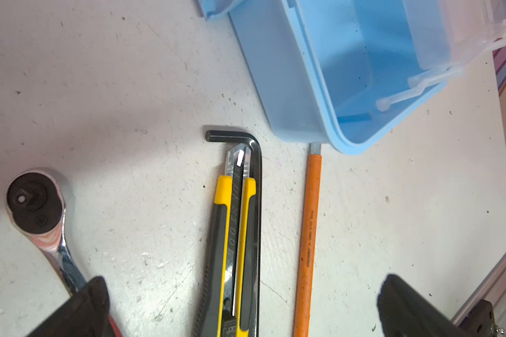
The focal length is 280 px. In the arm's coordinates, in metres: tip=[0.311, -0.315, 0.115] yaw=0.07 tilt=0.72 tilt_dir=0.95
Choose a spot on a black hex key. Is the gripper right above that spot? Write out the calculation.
Black hex key: pixel (229, 136)
Where the gripper would land: (162, 229)
Error right in the image ≈ 0.043 m
Error up in the image ≈ 0.059 m
Image right, in the arm's axes = (cos(yaw), sin(yaw)) = (cos(0.07), sin(0.07)) = (0.998, 0.070)
Image up, in the arm's axes = (-sin(yaw), cos(yaw)) = (-0.070, 0.998)
Move = error right × image right + error up × image up = 0.043 × (0.998, 0.070) + 0.059 × (-0.070, 0.998) = (0.039, 0.062) m
Goal = tip + move = (0.311, -0.315) + (0.039, 0.062) = (0.350, -0.253) m
Length of the move = √(0.039² + 0.062²) = 0.073 m
Lined up (within 0.02 m)? 0.073 ≥ 0.02, so no
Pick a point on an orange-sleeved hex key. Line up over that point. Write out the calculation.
Orange-sleeved hex key: pixel (308, 249)
Where the gripper would land: (162, 229)
Error right in the image ≈ 0.118 m
Error up in the image ≈ -0.027 m
Image right, in the arm's axes = (cos(yaw), sin(yaw)) = (cos(0.07), sin(0.07)) = (0.998, 0.070)
Image up, in the arm's axes = (-sin(yaw), cos(yaw)) = (-0.070, 0.998)
Move = error right × image right + error up × image up = 0.118 × (0.998, 0.070) + (-0.027) × (-0.070, 0.998) = (0.120, -0.019) m
Goal = tip + move = (0.311, -0.315) + (0.120, -0.019) = (0.431, -0.334) m
Length of the move = √(0.120² + (-0.019)²) = 0.121 m
Lined up before moving (within 0.02 m)? 0.121 ≥ 0.02, so no
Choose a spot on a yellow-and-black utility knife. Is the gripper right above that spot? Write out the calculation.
Yellow-and-black utility knife: pixel (229, 266)
Where the gripper would land: (162, 229)
Error right in the image ≈ 0.042 m
Error up in the image ≈ -0.025 m
Image right, in the arm's axes = (cos(yaw), sin(yaw)) = (cos(0.07), sin(0.07)) = (0.998, 0.070)
Image up, in the arm's axes = (-sin(yaw), cos(yaw)) = (-0.070, 0.998)
Move = error right × image right + error up × image up = 0.042 × (0.998, 0.070) + (-0.025) × (-0.070, 0.998) = (0.044, -0.022) m
Goal = tip + move = (0.311, -0.315) + (0.044, -0.022) = (0.355, -0.337) m
Length of the move = √(0.044² + (-0.022)²) = 0.049 m
Lined up (within 0.02 m)? 0.049 ≥ 0.02, so no
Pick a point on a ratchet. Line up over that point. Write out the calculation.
Ratchet: pixel (37, 206)
Where the gripper would land: (162, 229)
Error right in the image ≈ -0.067 m
Error up in the image ≈ 0.022 m
Image right, in the arm's axes = (cos(yaw), sin(yaw)) = (cos(0.07), sin(0.07)) = (0.998, 0.070)
Image up, in the arm's axes = (-sin(yaw), cos(yaw)) = (-0.070, 0.998)
Move = error right × image right + error up × image up = -0.067 × (0.998, 0.070) + 0.022 × (-0.070, 0.998) = (-0.068, 0.017) m
Goal = tip + move = (0.311, -0.315) + (-0.068, 0.017) = (0.243, -0.298) m
Length of the move = √((-0.068)² + 0.017²) = 0.070 m
Lined up before moving (within 0.02 m)? 0.070 ≥ 0.02, so no
